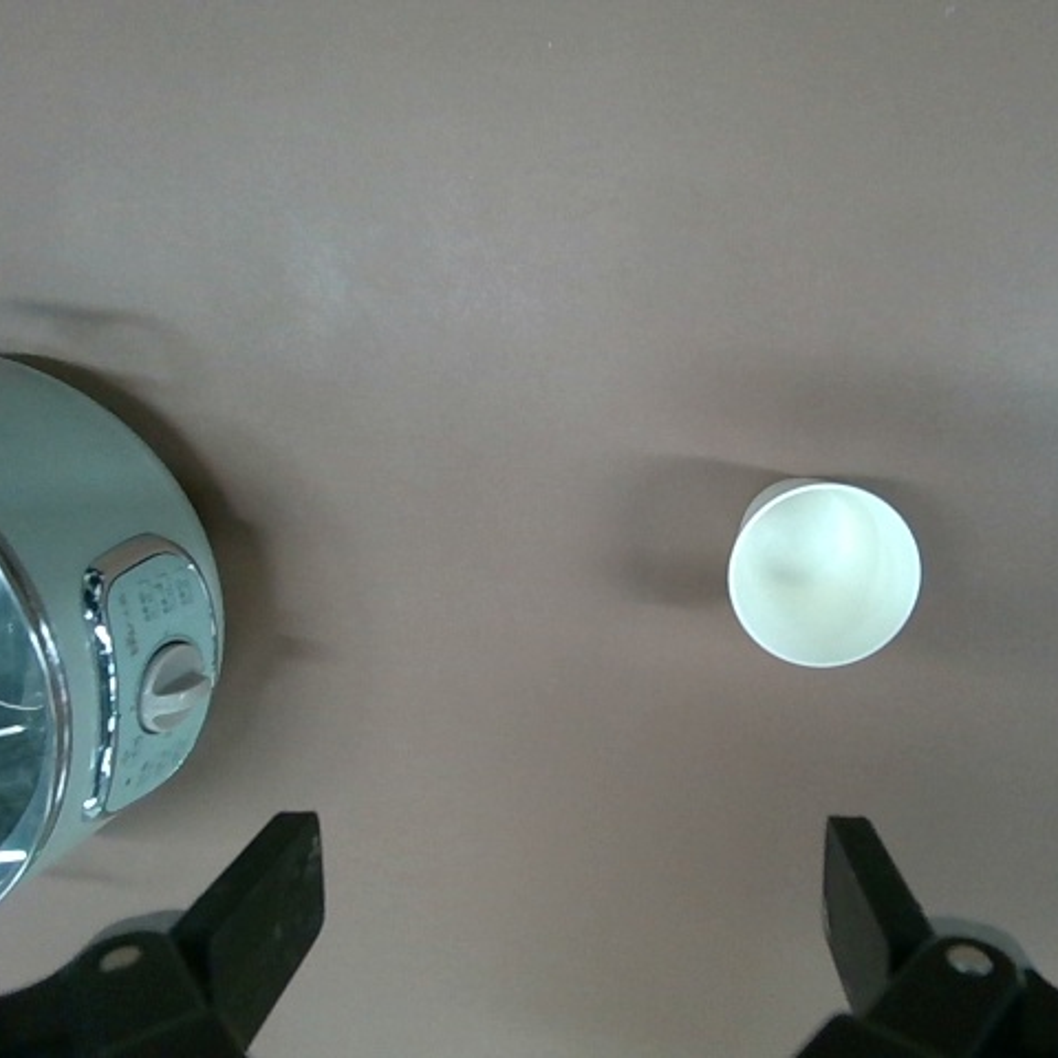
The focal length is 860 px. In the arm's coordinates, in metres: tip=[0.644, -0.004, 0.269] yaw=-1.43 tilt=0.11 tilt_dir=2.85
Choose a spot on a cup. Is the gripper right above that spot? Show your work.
Cup: at (832, 552)
Where the gripper would land: (631, 559)
Offset right in the image ≈ 0.099 m
Offset up in the image ≈ 0.004 m
Image right, in the arm's axes = (cos(yaw), sin(yaw)) = (cos(-1.43), sin(-1.43)) = (0.140, -0.990)
Image up, in the arm's axes = (-sin(yaw), cos(yaw)) = (0.990, 0.140)
Move = offset right × image right + offset up × image up = 0.099 × (0.140, -0.990) + 0.004 × (0.990, 0.140) = (0.018, -0.097) m
Target = tip + move = (0.644, -0.004) + (0.018, -0.097) = (0.662, -0.101) m
Length of the move = √(0.018² + (-0.097)²) = 0.099 m
Lined up (within 0.02 m)? 0.099 ≥ 0.02, so no
